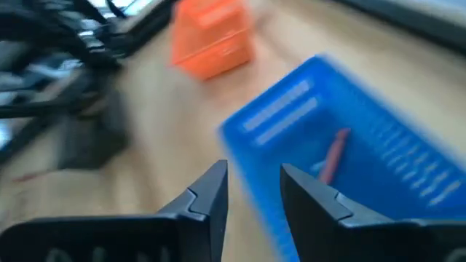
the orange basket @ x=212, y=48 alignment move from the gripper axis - Left by 4.2 centimetres; up by 4.9 centimetres
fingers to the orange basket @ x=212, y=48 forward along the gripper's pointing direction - 21.1 centimetres
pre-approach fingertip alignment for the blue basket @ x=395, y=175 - Right by 11.2 centimetres; down by 4.0 centimetres
